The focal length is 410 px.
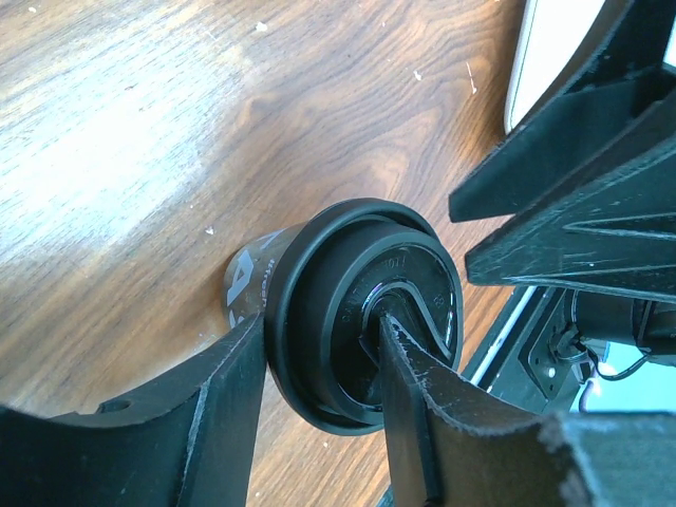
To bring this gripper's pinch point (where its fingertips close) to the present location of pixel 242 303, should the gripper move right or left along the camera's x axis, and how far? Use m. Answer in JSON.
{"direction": "left", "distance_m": 0.040}

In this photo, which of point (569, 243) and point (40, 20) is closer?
point (569, 243)

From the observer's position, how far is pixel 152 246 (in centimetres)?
20.0

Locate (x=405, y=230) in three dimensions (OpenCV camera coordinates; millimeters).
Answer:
(21, -9, 145)

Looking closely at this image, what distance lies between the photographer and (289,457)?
0.249 m

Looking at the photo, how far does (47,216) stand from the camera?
0.575 feet

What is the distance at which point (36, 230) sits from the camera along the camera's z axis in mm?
173

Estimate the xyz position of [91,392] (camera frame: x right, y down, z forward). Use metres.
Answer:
(-0.117, 0.062, 0.188)

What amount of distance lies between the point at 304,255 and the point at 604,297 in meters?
0.359

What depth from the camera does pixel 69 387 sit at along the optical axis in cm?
18.3

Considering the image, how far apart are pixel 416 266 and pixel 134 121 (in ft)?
0.486

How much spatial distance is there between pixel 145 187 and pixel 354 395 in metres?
0.140

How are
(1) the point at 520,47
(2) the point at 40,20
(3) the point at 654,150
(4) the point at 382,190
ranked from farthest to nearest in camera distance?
(1) the point at 520,47 > (4) the point at 382,190 > (2) the point at 40,20 > (3) the point at 654,150

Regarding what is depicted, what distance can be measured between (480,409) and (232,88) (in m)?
0.205

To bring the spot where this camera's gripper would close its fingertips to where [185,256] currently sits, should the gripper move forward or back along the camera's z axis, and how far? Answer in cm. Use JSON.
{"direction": "forward", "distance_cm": 6.1}

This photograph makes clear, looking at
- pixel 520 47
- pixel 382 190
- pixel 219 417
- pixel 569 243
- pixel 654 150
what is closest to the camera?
pixel 219 417

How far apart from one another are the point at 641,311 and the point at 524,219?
31.3 cm

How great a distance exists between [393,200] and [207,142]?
0.427 feet

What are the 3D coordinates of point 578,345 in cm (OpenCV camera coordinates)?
(24.0, 9.1, 41.9)

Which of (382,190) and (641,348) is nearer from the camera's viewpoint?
(382,190)

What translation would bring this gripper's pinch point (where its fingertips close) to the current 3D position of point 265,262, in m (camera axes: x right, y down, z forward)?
(-0.026, -0.022, 0.030)

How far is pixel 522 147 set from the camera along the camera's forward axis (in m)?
0.161

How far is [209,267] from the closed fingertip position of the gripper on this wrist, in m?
0.094

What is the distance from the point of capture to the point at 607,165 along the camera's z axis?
0.115 metres

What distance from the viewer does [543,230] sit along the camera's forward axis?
0.426ft

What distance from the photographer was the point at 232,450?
0.097 meters

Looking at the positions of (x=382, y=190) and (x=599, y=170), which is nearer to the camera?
(x=599, y=170)
